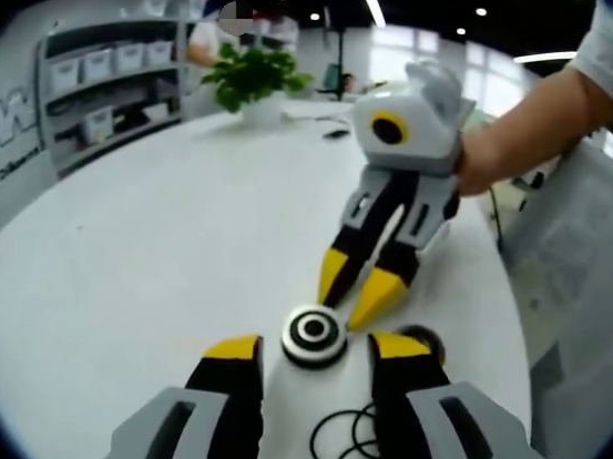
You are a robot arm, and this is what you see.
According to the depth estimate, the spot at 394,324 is 158 millimetres from the camera.
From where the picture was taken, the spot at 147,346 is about 132 millimetres away.
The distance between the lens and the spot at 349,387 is 121 millimetres.
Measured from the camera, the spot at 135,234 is 245 millimetres away.
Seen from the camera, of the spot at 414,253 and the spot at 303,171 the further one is the spot at 303,171.
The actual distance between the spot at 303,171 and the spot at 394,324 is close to 301 millimetres.
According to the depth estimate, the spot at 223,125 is 824 millimetres from the camera.
